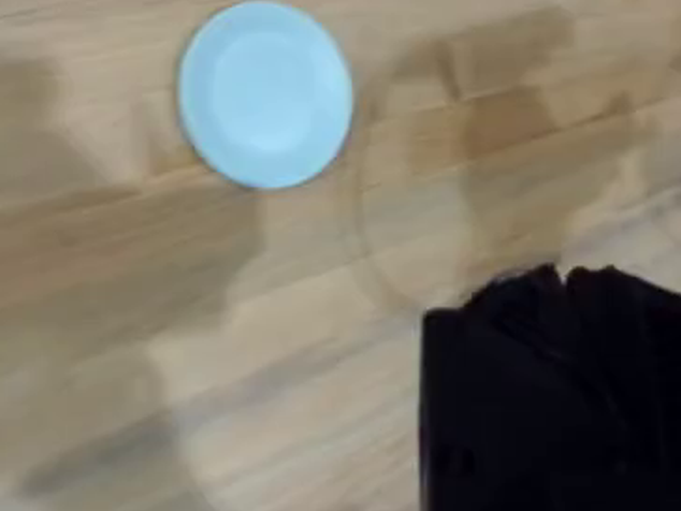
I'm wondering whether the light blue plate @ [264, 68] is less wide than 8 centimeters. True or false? False.
